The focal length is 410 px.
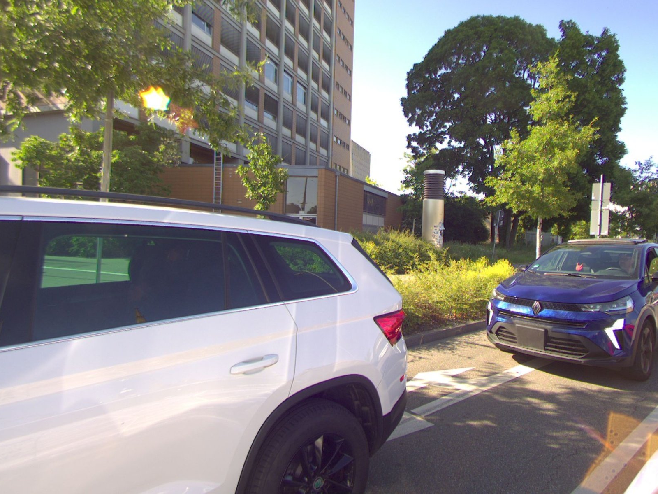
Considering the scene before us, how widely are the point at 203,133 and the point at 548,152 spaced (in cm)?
991

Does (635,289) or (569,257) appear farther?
(569,257)

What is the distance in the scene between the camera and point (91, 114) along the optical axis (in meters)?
4.21

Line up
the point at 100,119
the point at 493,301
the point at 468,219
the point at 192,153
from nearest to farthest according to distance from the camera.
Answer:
the point at 100,119
the point at 493,301
the point at 192,153
the point at 468,219

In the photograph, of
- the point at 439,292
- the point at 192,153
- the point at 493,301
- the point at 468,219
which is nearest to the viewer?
the point at 493,301

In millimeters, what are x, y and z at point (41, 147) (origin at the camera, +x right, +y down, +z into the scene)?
(-13588, -4556, 19993)

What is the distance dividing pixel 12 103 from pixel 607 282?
6.58m

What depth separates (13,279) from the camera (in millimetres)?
1371

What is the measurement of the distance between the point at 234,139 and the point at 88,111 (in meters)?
1.46

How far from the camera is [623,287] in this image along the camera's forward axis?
4.41 meters

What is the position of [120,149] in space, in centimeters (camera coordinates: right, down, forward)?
(-1096, -497, 2204)

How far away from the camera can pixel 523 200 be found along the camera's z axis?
10.6m

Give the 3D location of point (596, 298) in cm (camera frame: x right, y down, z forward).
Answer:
(290, 54, 430)

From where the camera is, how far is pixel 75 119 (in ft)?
18.6

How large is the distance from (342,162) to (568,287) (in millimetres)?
55639

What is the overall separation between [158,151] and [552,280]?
21.6 meters

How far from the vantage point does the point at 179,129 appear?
4.90 meters

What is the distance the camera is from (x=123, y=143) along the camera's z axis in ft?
73.9

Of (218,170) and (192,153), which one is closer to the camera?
(218,170)

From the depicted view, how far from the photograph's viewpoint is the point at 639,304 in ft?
14.2

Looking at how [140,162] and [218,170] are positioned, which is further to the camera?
[218,170]

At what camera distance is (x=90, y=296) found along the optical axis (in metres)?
2.76

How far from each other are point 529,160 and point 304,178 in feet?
54.1
